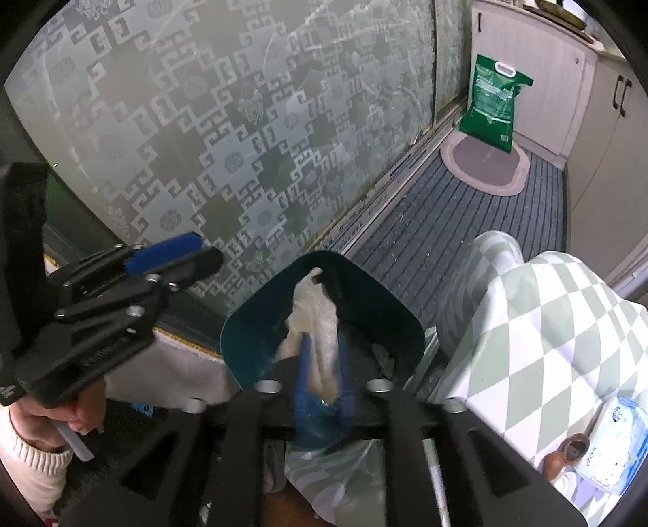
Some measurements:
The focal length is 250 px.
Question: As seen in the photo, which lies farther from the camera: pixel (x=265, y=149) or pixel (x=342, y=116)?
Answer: Pixel (x=342, y=116)

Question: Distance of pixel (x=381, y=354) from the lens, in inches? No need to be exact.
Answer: ~20 inches

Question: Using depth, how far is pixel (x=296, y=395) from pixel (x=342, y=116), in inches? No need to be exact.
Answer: ~18 inches

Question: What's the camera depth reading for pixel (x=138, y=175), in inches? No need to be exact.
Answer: ~8 inches

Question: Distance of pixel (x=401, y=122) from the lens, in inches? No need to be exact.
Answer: ~22 inches

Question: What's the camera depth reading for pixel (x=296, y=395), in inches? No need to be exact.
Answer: ~3 inches

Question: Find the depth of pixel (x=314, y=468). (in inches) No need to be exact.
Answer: ~7 inches

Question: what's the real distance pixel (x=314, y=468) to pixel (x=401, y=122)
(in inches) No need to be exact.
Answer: ~29 inches

